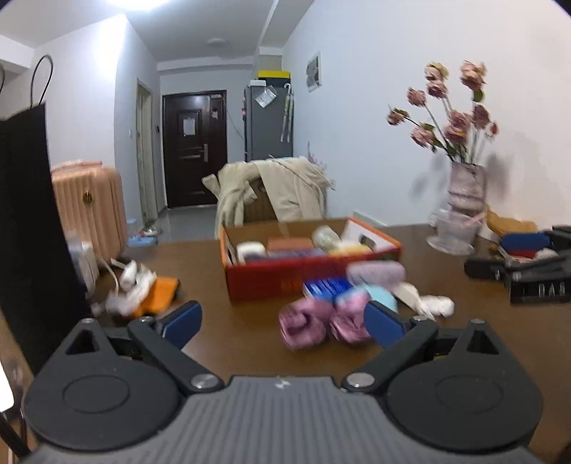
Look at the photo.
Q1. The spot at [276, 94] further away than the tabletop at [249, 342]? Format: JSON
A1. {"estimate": true}

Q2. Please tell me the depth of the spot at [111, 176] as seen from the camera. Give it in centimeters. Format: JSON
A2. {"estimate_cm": 51}

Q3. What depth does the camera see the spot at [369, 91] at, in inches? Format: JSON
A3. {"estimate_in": 53}

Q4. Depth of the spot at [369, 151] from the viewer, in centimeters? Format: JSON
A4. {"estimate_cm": 147}

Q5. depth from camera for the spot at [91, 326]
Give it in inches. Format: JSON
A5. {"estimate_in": 3}

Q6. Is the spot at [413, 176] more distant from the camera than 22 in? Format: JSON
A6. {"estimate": true}

